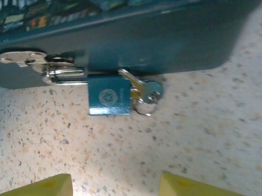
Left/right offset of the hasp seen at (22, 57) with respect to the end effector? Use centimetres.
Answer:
3.7 cm left
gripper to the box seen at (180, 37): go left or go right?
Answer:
Right
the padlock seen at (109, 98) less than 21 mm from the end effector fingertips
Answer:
No
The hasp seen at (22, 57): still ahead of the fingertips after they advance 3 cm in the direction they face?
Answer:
No
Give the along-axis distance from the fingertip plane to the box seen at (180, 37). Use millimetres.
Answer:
About 5 mm
